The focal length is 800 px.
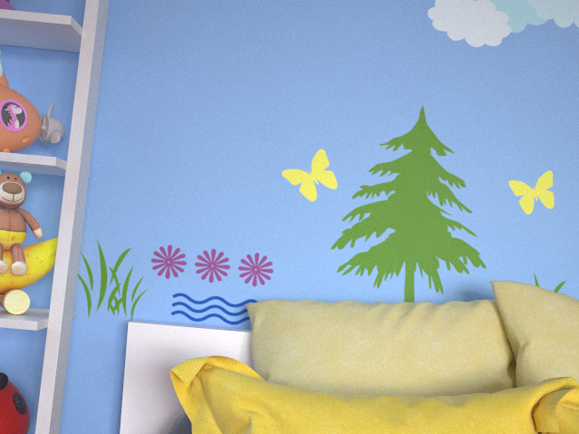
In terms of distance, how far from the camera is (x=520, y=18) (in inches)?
71.4

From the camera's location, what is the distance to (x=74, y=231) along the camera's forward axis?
1597 millimetres

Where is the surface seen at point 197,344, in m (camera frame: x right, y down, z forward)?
(-0.20, 0.27, 1.70)

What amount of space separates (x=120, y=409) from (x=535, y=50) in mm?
1223

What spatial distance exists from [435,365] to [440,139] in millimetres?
572

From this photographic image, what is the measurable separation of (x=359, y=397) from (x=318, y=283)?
574 mm

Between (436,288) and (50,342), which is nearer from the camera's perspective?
(50,342)

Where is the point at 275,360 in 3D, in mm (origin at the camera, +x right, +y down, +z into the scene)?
(-27, 278, 1544)

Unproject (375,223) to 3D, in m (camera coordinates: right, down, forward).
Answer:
(0.19, 0.01, 1.79)

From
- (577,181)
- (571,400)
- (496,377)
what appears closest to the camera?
(571,400)

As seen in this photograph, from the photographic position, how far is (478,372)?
4.78ft

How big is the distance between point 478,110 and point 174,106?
0.67m

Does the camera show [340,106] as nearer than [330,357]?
No

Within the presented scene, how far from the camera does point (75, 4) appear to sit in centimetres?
182

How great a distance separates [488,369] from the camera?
1.47 metres

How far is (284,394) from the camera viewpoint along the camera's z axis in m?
1.23

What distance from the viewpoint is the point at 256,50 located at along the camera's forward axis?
5.95ft

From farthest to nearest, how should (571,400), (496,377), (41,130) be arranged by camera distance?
(41,130) > (496,377) > (571,400)

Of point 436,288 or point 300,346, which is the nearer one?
point 300,346

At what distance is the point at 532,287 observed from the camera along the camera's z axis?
61.4 inches

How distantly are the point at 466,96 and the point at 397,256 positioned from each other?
15.2 inches

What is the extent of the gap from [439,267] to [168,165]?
64 cm

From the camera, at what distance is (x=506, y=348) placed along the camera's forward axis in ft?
5.05
